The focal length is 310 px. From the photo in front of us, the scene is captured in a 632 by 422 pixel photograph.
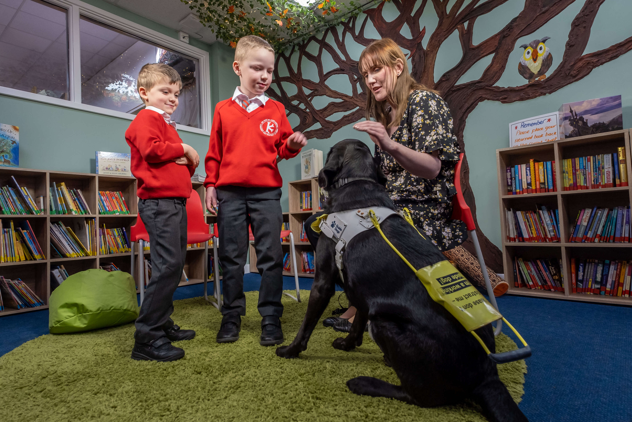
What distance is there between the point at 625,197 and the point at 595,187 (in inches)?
11.5

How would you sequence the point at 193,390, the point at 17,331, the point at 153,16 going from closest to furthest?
the point at 193,390 < the point at 17,331 < the point at 153,16

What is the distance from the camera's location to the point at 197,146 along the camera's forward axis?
14.0ft

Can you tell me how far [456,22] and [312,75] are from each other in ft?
6.12

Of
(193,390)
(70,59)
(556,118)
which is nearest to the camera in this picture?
(193,390)

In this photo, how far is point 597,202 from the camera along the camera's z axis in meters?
2.51

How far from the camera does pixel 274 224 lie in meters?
1.66

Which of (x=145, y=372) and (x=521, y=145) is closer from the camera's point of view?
(x=145, y=372)

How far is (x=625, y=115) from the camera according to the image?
94.0 inches

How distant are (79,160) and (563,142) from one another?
4.49m

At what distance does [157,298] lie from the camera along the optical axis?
53.6 inches

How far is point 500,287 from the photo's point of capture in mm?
2377

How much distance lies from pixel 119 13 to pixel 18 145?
1980 mm

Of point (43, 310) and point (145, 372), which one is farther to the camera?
point (43, 310)

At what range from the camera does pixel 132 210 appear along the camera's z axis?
11.0ft

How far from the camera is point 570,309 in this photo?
6.88ft

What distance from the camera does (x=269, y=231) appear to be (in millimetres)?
1636

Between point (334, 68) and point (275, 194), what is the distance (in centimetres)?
298

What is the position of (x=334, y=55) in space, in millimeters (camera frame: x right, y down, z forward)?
(236, -2034, 4027)

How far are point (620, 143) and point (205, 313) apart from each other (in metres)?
3.40

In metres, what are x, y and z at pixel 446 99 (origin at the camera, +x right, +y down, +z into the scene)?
(1.36, -1.16, 3.20)

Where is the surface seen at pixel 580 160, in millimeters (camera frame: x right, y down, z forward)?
(2086, -401, 2428)
